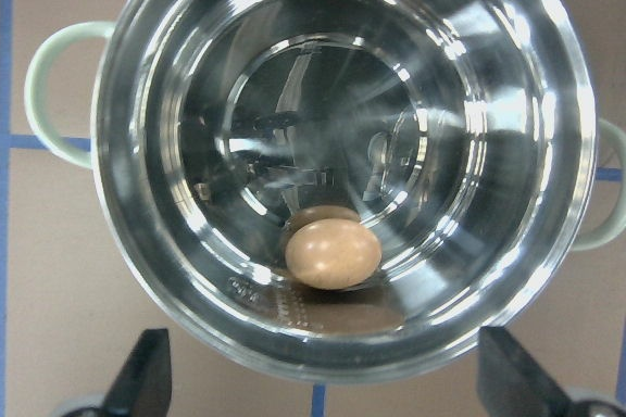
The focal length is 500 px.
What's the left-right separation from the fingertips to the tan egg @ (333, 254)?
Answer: 1.9 cm to the right
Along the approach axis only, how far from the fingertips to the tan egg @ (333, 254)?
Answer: Roughly 14.1 cm
